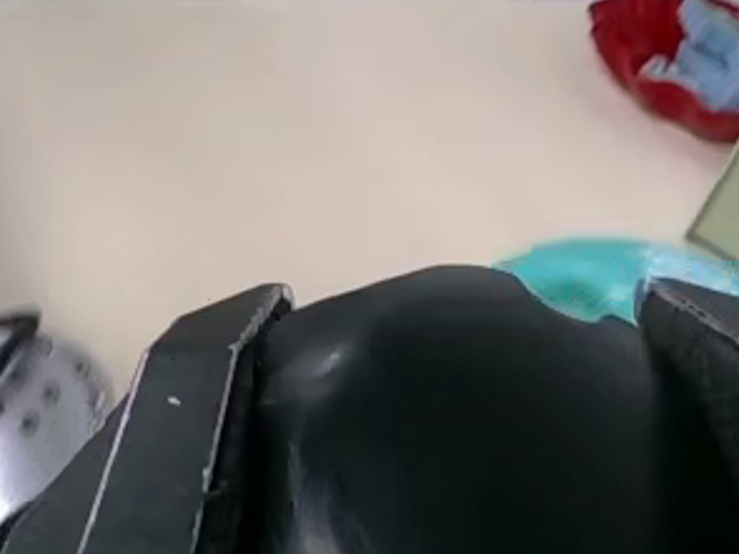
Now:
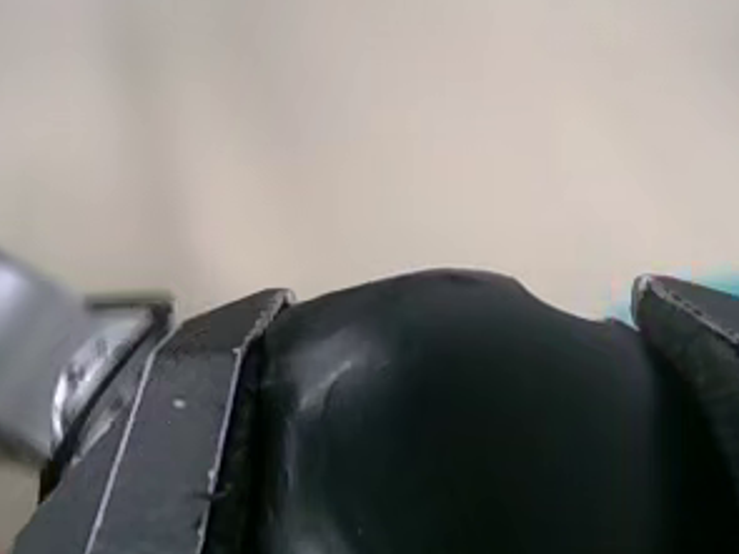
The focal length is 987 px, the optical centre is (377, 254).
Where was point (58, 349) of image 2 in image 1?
out of view
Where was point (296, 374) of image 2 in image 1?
on the gripper
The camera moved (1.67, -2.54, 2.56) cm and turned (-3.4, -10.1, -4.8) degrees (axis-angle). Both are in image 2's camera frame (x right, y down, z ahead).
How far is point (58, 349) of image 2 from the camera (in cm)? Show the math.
In image 1: out of view, so can't triangulate
Depth by eye ≈ 31.0 cm
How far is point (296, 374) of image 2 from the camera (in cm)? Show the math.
In image 1: it moves with the camera, so can't triangulate
Depth by eye ≈ 7.7 cm
